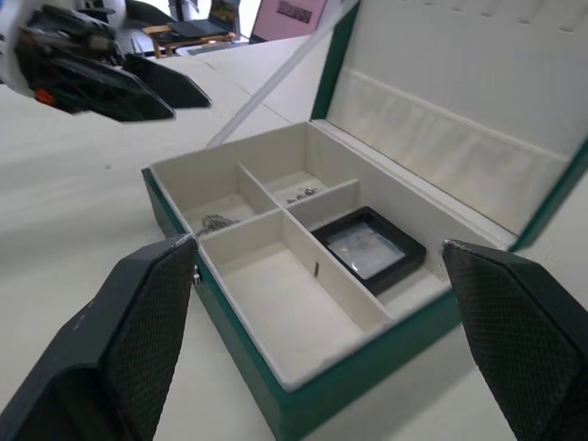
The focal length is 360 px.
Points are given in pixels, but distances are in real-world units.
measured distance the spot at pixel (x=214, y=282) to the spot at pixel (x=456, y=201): 18 centimeters.
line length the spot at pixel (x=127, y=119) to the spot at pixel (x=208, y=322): 15 centimeters.
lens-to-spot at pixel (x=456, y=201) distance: 27 centimeters.
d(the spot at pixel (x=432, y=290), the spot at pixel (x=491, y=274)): 20 centimeters.
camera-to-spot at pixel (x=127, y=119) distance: 23 centimeters.
